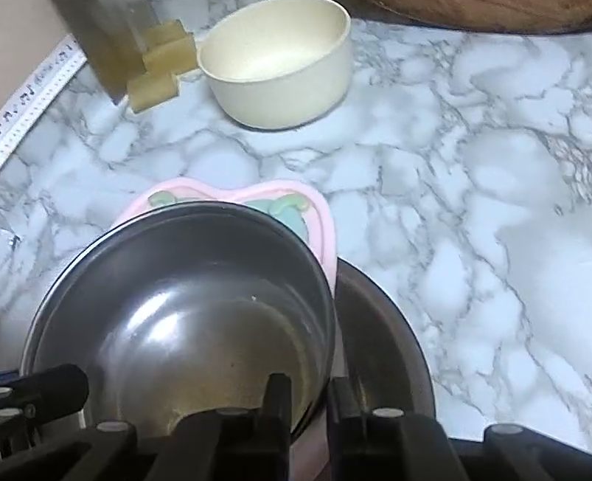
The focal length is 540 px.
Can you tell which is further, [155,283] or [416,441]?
[155,283]

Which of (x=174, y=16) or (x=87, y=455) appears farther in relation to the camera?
(x=174, y=16)

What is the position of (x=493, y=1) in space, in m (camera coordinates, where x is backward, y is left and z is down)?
(-0.391, -0.157, -0.193)

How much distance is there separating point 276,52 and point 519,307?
0.285 metres

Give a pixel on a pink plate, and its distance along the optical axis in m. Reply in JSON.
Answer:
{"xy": [303, 214], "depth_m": 0.196}

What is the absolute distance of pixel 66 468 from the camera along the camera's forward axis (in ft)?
0.259

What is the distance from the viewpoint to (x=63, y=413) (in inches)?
6.60

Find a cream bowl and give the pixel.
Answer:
[277, 60]

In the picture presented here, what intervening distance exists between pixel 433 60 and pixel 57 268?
0.326m

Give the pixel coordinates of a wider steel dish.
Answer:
(384,341)

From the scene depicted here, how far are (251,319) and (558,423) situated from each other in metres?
0.156

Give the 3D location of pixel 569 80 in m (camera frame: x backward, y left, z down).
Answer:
(-0.368, -0.206, -0.123)

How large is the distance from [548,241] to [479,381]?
0.096 metres

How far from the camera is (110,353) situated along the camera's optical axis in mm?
205

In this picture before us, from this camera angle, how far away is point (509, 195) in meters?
0.318

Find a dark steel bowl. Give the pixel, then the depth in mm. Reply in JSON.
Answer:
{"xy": [186, 303], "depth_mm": 210}

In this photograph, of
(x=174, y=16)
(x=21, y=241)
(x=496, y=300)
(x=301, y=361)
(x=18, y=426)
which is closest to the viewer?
(x=18, y=426)

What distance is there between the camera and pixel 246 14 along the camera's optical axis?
0.411m

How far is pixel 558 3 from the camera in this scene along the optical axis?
0.371 metres

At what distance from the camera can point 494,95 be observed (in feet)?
1.222

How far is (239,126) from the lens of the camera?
0.412 meters
